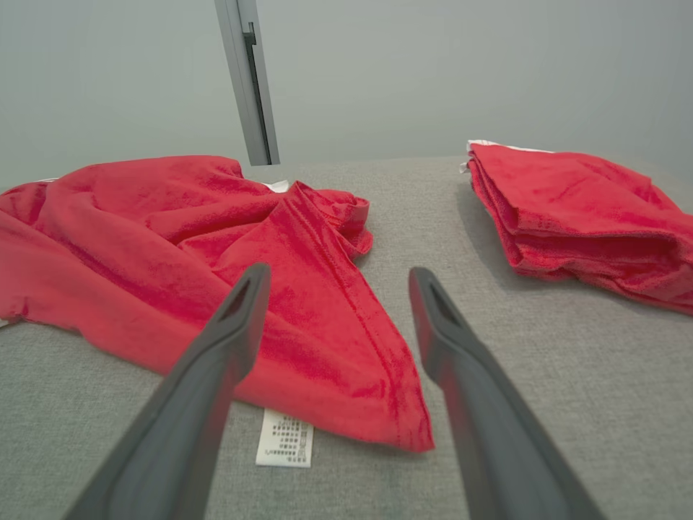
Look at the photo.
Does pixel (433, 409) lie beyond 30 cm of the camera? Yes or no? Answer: no
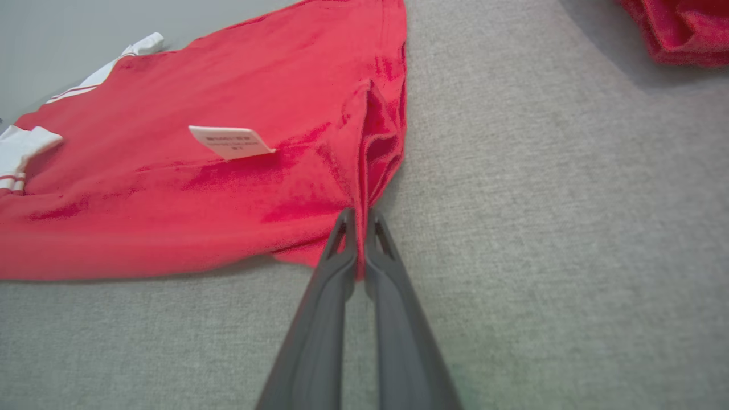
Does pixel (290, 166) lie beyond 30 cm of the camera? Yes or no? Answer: no
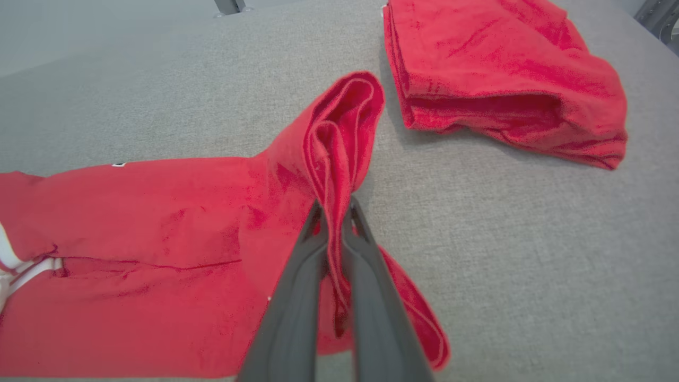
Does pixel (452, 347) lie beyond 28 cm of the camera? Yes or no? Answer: no
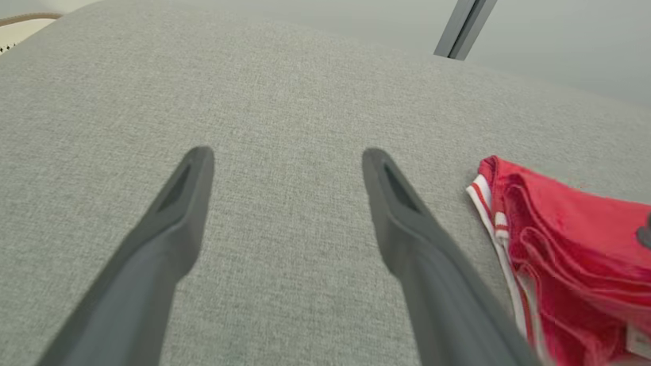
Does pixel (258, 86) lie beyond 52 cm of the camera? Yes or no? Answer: no
